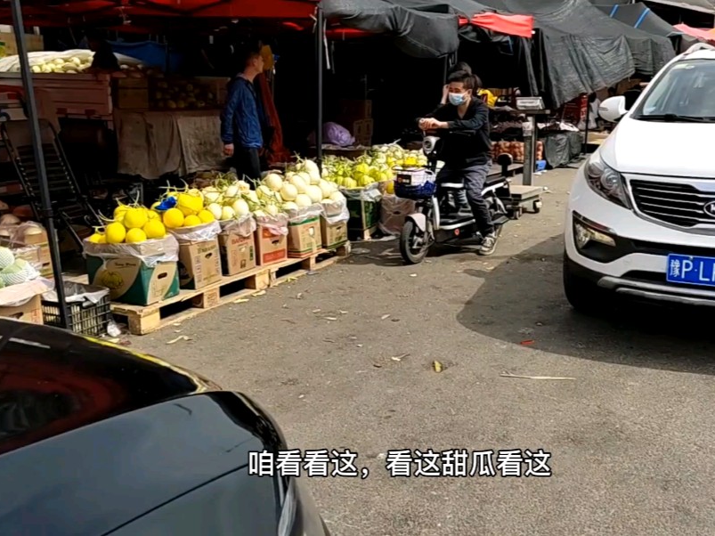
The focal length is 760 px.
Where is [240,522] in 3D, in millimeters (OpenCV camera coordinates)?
(-259, 564, 1687)

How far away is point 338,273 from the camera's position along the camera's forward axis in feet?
22.6

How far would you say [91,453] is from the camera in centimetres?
164

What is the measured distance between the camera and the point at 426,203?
717cm

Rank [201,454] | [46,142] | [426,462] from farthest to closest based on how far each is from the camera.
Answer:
[46,142] > [426,462] > [201,454]

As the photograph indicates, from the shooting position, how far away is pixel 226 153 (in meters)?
7.50

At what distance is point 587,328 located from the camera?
522 cm

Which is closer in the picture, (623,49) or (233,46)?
(233,46)

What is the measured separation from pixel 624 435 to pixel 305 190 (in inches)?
158

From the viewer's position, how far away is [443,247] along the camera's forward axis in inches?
308

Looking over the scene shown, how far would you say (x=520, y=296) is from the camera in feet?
19.7

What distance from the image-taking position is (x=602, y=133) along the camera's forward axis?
1941 cm

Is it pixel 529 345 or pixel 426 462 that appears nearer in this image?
pixel 426 462

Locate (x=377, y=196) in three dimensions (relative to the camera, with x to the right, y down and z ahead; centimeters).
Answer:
(22, -77, 818)

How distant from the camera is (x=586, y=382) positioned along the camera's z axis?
4.36 meters

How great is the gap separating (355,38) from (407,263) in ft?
16.6

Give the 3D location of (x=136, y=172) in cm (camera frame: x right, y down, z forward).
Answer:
(-264, -114, 908)

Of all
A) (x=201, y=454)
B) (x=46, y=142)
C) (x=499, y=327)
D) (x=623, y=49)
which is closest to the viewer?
(x=201, y=454)

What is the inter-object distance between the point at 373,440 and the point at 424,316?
199 centimetres

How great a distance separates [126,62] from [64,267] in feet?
16.5

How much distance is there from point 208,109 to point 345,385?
21.3 ft

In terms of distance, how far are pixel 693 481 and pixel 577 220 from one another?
201 centimetres
